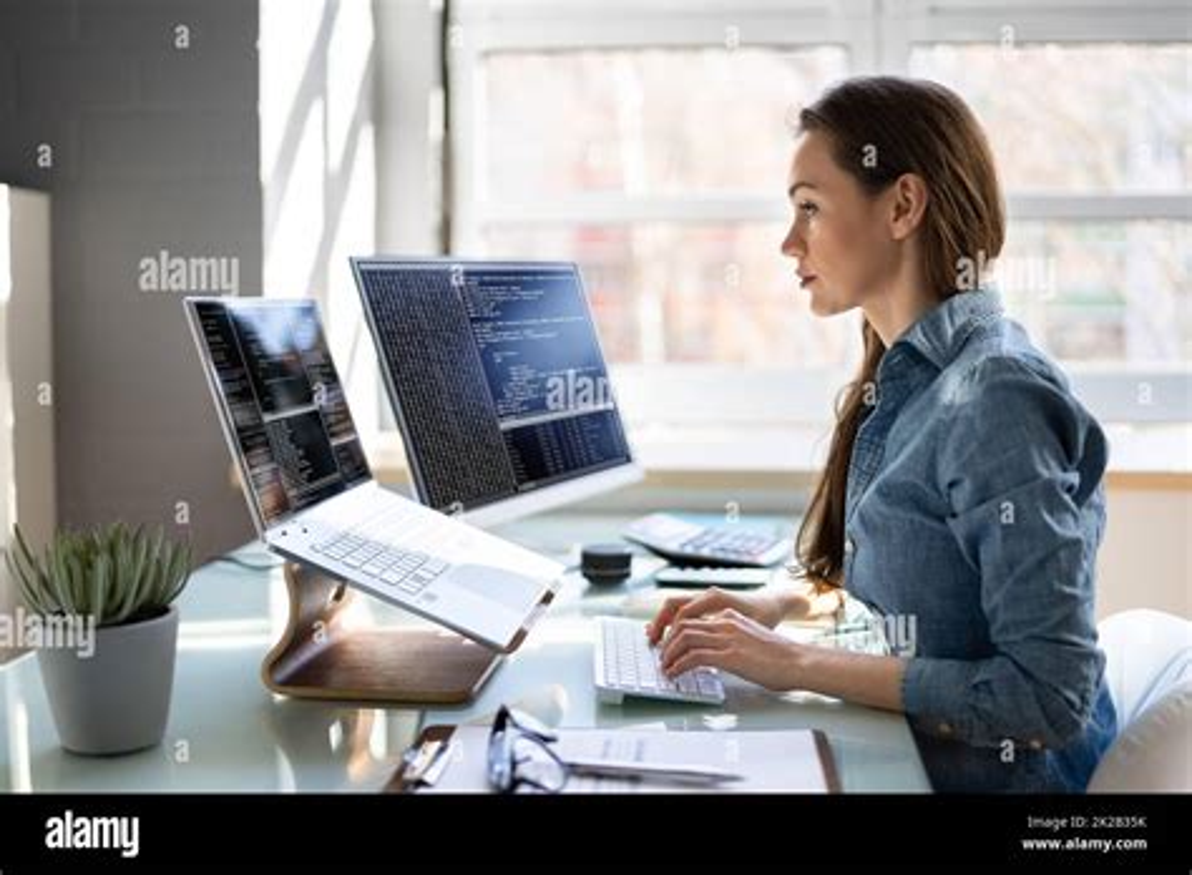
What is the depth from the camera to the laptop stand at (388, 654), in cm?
131.4
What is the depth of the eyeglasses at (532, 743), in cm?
100.5
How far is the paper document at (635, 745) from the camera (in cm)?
104.2
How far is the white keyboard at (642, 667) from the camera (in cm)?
124.6
